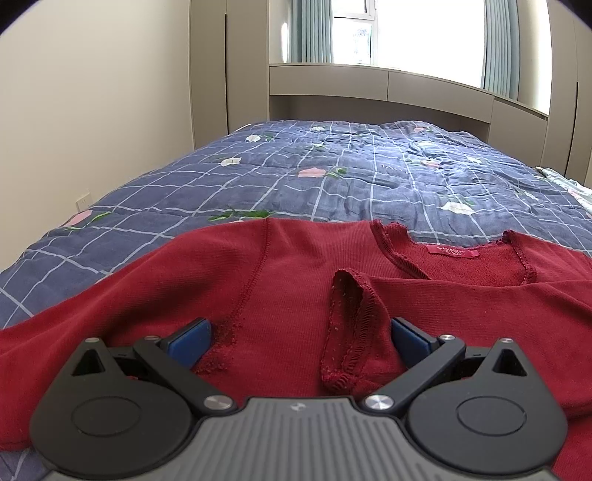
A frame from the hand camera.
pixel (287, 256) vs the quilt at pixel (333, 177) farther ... The quilt at pixel (333, 177)
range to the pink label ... 22.7cm
